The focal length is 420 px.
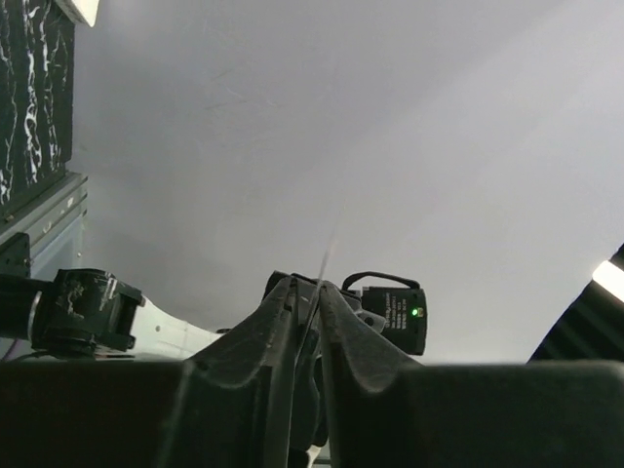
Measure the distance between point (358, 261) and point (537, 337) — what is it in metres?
0.42

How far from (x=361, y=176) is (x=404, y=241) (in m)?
0.14

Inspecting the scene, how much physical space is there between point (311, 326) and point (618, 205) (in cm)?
77.1

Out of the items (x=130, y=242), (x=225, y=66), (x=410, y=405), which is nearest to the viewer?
(x=410, y=405)

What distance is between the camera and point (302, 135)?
65.4 centimetres

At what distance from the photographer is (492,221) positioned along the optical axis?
2.407 ft

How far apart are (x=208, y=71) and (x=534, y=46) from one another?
1.571 ft

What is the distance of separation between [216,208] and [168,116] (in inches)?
6.30

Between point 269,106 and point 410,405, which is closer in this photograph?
point 410,405

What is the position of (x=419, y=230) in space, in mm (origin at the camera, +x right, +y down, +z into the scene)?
(188, -6, 735)

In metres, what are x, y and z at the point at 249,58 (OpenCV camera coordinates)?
(-0.090, -0.249, 0.601)

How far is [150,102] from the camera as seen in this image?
0.61m

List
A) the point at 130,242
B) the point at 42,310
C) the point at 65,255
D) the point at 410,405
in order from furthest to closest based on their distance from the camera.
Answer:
1. the point at 130,242
2. the point at 65,255
3. the point at 42,310
4. the point at 410,405

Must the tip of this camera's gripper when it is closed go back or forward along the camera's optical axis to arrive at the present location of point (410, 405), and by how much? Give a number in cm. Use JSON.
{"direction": "back", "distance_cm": 11.8}

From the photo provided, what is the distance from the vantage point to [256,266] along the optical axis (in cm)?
74.8

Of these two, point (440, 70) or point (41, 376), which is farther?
point (440, 70)

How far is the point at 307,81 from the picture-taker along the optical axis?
62.1 cm

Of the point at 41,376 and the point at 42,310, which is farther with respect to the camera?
the point at 42,310

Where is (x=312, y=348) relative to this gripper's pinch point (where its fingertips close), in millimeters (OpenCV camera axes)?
(2, 35, 50)

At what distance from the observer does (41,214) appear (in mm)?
535

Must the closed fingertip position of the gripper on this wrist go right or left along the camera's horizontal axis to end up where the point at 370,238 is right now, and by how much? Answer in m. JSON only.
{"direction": "right", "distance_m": 0.105}

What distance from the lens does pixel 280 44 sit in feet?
1.96

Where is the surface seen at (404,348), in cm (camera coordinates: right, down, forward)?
(7.4, 9.2, 33.6)

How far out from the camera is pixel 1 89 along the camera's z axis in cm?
40.2

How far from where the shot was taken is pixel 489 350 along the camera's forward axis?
85.8cm

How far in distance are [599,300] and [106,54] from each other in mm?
2356

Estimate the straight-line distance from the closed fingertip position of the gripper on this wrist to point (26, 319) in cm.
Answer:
37.4
